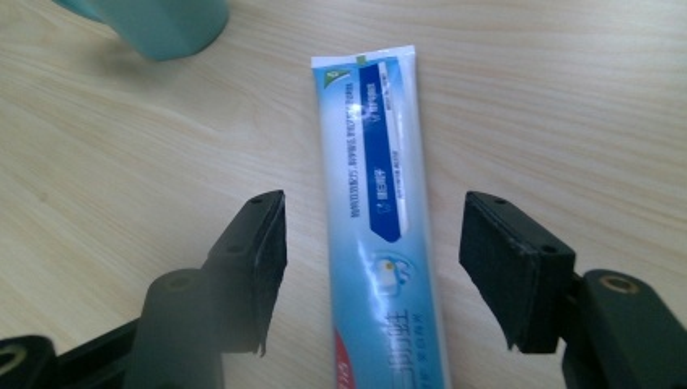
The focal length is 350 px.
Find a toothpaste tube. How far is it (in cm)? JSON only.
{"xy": [376, 219], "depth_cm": 13.1}
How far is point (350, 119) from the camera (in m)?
0.16
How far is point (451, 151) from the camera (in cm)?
17.1
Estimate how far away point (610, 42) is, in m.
0.18
